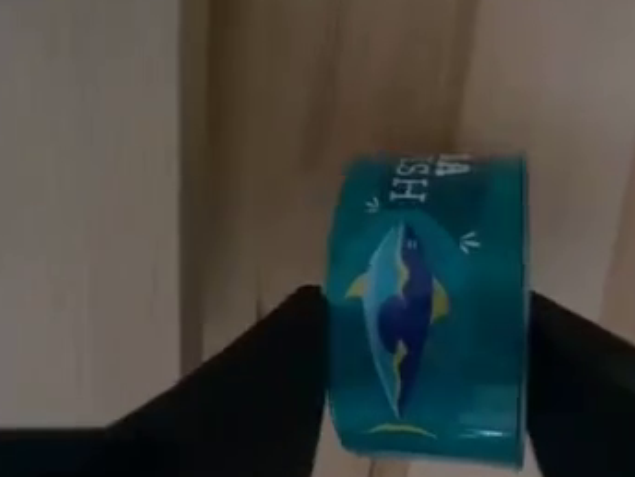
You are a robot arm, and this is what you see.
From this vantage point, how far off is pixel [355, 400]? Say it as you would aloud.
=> Ten centimetres
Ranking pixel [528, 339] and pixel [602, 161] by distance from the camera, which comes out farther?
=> Pixel [602, 161]
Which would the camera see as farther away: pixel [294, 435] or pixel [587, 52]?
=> Pixel [587, 52]
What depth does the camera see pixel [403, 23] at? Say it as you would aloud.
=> Fourteen centimetres
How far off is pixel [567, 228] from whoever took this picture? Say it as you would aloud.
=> Fifteen centimetres
